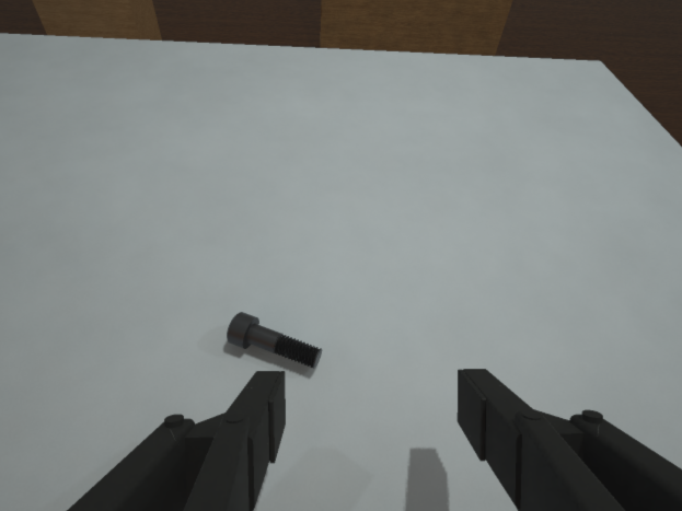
- How far are pixel (533, 88) and the bolt near (269, 340) from each other? I need it in millimetres.
- 348 millimeters
- How far are pixel (331, 476) and pixel (233, 36) from each other? I need it in millimetres.
- 2652 millimeters
- How far are pixel (237, 174) and pixel (46, 371) from each other? I need it in millimetres.
- 156 millimeters
- How far are pixel (659, 398) and pixel (77, 466) from each other? I need it in millimetres.
- 253 millimeters
- Seen from the camera, which is farther off, pixel (233, 36) or pixel (46, 371)?
- pixel (233, 36)
- Find the depth of the bolt near (269, 340). I need it in millimetres.
- 193 millimeters
